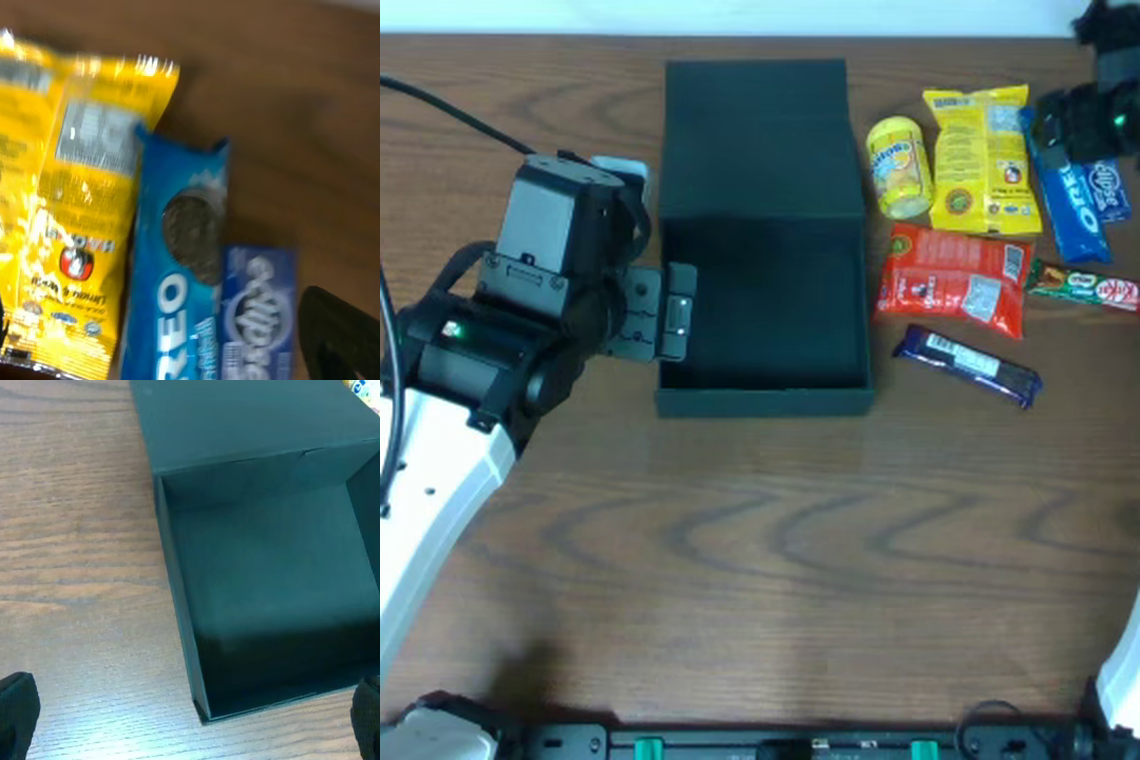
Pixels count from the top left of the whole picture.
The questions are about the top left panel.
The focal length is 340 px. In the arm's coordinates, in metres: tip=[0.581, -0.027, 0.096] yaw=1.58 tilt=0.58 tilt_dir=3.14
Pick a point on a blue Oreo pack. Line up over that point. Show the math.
Blue Oreo pack: at (174, 275)
Going straight down, the gripper lands at: (144, 284)
Offset right in the image: about 0.014 m
Offset up in the image: about 0.004 m
Image right, in the arm's axes = (cos(yaw), sin(yaw)) = (cos(1.58), sin(1.58)) = (-0.009, 1.000)
Image up, in the arm's axes = (-sin(yaw), cos(yaw)) = (-1.000, -0.009)
Move = offset right * image right + offset up * image up = 0.014 * (-0.009, 1.000) + 0.004 * (-1.000, -0.009) = (-0.004, 0.014) m
Goal = tip + move = (0.581, -0.027) + (-0.004, 0.014) = (0.577, -0.013) m
Length of the move = sqrt((-0.004)^2 + 0.014^2) = 0.015 m
Already lined up (within 0.02 m)? 0.015 < 0.02, so yes
